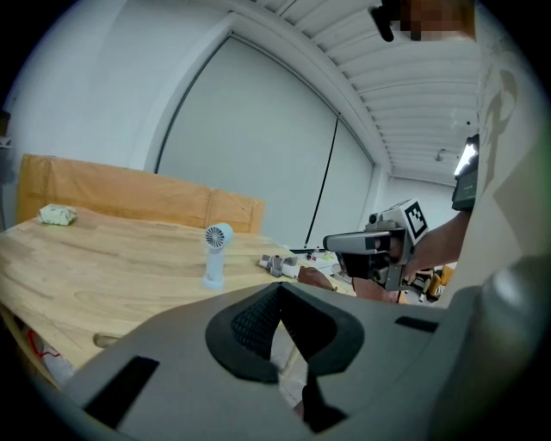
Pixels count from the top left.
Verify: the spot at 170,296 has smaller depth from the camera than the spot at 313,150. Reply YES or NO. Answer: YES.
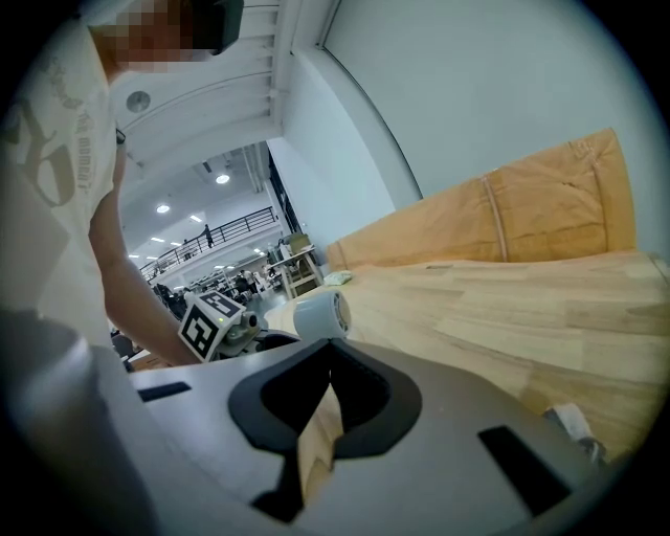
Verify: the spot at 191,217 has smaller depth from the camera than the spot at 291,261. Reply YES or NO. Answer: NO.
